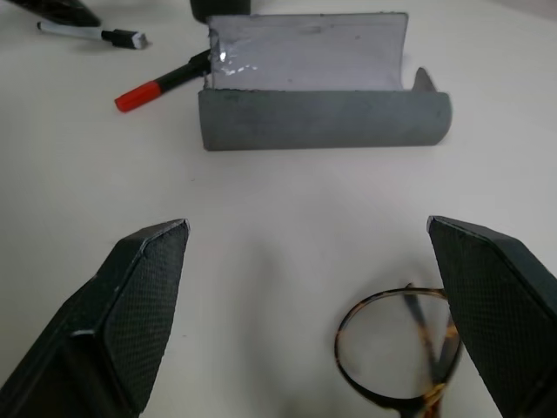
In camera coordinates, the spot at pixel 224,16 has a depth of 24.4 cm.
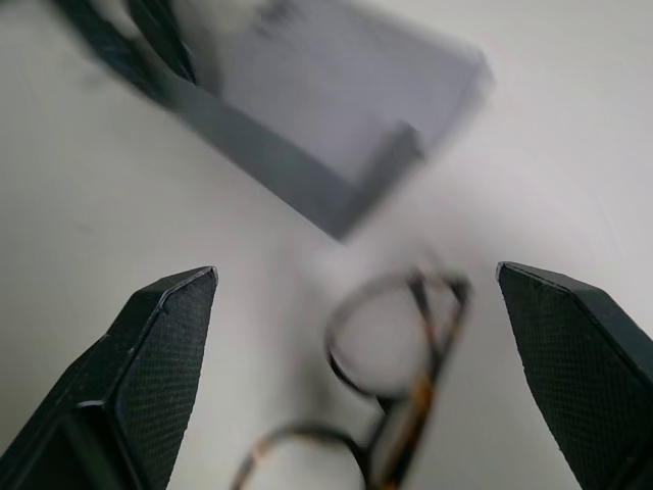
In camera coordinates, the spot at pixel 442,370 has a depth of 14.3 cm.
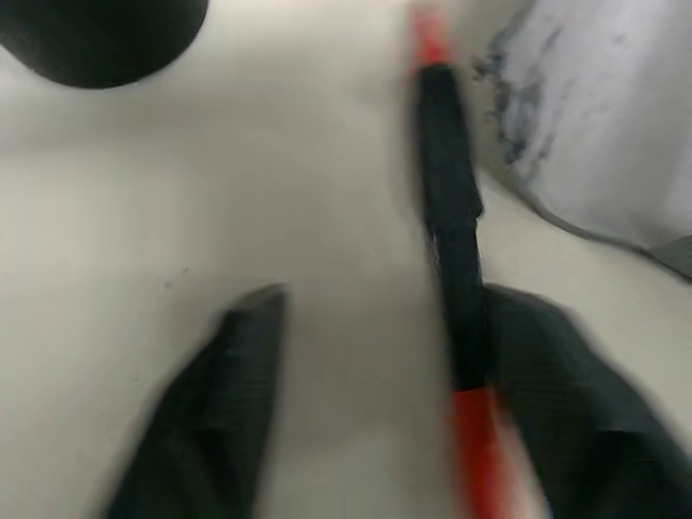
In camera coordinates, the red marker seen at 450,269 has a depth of 9.9 cm.
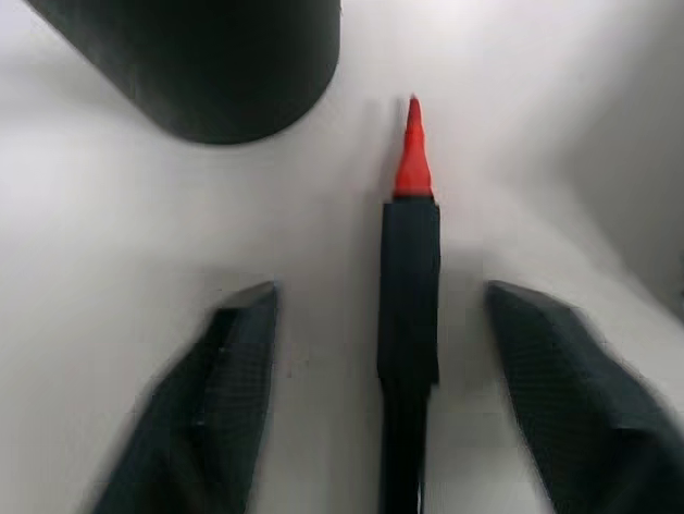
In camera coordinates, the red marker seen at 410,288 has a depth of 9.5 cm.
